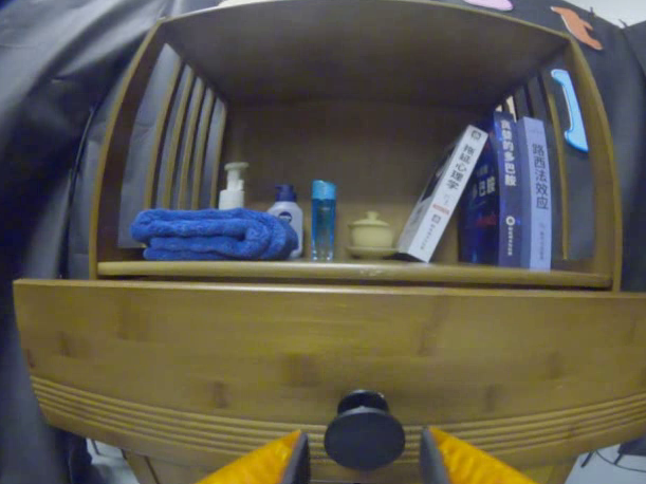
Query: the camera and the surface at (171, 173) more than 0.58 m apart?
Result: no
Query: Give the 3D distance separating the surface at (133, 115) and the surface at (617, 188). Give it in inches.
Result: 21.6 in
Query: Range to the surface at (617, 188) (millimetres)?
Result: 272 mm
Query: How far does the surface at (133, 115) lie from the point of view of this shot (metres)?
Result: 0.341 m
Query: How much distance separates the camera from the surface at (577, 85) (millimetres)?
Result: 315 mm
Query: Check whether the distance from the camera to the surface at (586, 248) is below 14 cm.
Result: no
